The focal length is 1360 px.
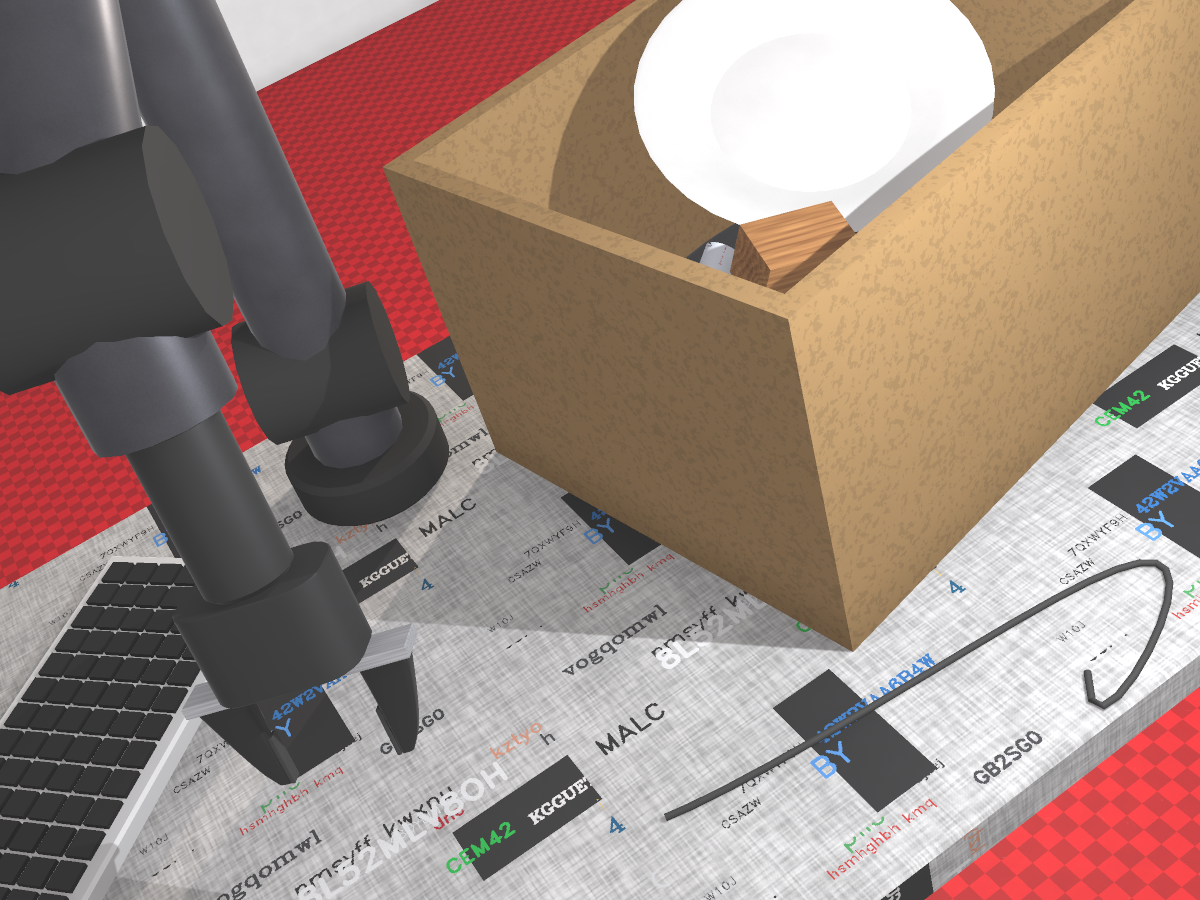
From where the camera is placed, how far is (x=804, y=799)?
65.2 centimetres

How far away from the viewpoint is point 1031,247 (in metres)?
0.69

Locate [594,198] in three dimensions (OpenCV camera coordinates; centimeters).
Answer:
(-0.4, -16.1, 86.8)

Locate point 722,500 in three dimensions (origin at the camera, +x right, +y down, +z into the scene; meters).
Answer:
(0.064, 0.026, 0.713)

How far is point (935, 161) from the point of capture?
29.09 inches

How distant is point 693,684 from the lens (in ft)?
2.36

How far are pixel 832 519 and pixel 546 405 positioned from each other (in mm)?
217

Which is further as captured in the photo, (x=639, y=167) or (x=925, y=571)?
(x=639, y=167)

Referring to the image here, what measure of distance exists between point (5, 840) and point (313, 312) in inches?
13.27

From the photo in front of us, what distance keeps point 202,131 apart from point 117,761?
0.35m

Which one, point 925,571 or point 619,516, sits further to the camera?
point 619,516

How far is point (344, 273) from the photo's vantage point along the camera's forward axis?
2.97 metres

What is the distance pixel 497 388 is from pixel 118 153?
14.62 inches

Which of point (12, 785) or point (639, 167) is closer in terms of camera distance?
point (12, 785)

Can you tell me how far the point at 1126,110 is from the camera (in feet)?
2.31

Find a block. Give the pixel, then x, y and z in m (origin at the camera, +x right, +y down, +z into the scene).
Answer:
[788,245], at (0.092, -0.100, 0.666)

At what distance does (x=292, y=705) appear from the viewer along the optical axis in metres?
0.78

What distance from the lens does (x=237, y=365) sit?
81.9 cm
